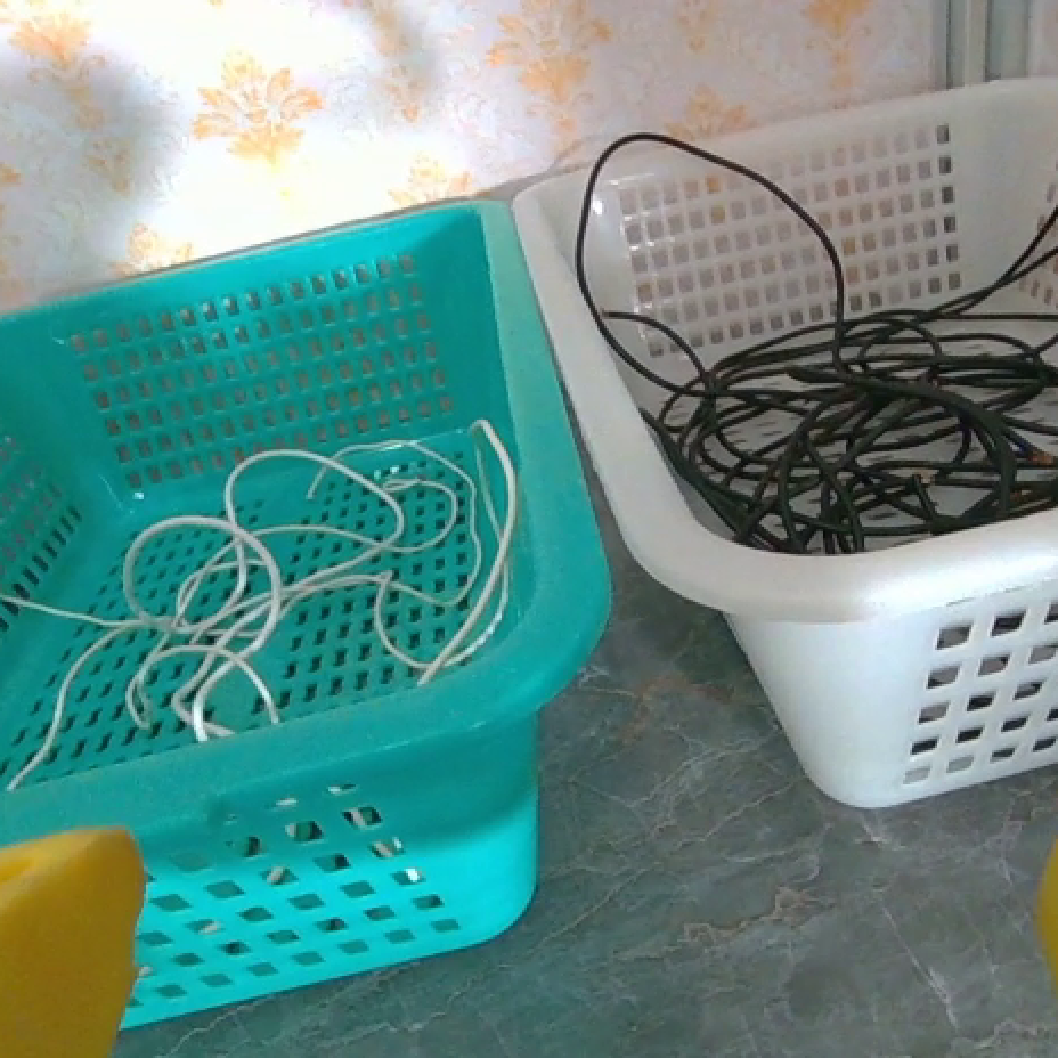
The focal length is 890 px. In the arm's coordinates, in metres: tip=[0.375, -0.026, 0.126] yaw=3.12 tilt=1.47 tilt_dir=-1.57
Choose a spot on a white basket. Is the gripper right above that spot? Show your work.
White basket: pixel (963, 660)
Going straight down, the gripper lands: below the picture
Error right in the picture ≈ 0.063 m
Error up in the picture ≈ 0.072 m
Picture right, in the arm's axes = (cos(yaw), sin(yaw)) = (cos(3.12), sin(3.12)) = (-1.000, 0.022)
Picture up, in the arm's axes = (-sin(yaw), cos(yaw)) = (-0.022, -1.000)
Move = error right · picture right + error up · picture up = 0.063 · (-1.000, 0.022) + 0.072 · (-0.022, -1.000) = (-0.065, -0.071) m
New position = tip + move = (0.375, -0.026) + (-0.065, -0.071) = (0.310, -0.097) m
Distance to move = √((-0.065)² + (-0.071)²) = 0.096 m
Lined up (within 0.02 m)? 0.096 ≥ 0.02, so no
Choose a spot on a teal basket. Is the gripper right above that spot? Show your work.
Teal basket: pixel (345, 837)
Going straight down, the gripper lands: below the picture
Error right in the picture ≈ -0.054 m
Error up in the picture ≈ 0.045 m
Picture right, in the arm's axes = (cos(yaw), sin(yaw)) = (cos(3.12), sin(3.12)) = (-1.000, 0.022)
Picture up, in the arm's axes = (-sin(yaw), cos(yaw)) = (-0.022, -1.000)
Move = error right · picture right + error up · picture up = -0.054 · (-1.000, 0.022) + 0.045 · (-0.022, -1.000) = (0.053, -0.046) m
New position = tip + move = (0.375, -0.026) + (0.053, -0.046) = (0.428, -0.072) m
Distance to move = √(0.053² + (-0.046)²) = 0.070 m
Lined up (within 0.02 m)? 0.070 ≥ 0.02, so no
